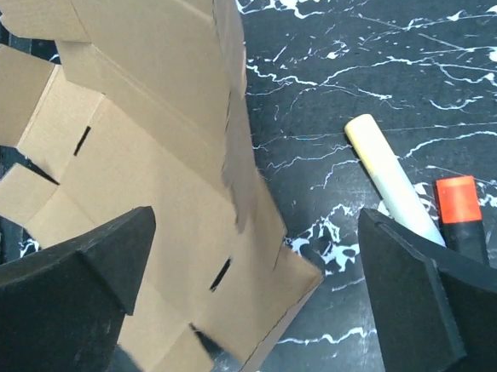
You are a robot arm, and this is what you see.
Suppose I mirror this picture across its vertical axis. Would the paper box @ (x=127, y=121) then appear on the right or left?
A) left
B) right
B
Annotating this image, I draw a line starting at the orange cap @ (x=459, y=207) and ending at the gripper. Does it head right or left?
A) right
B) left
B
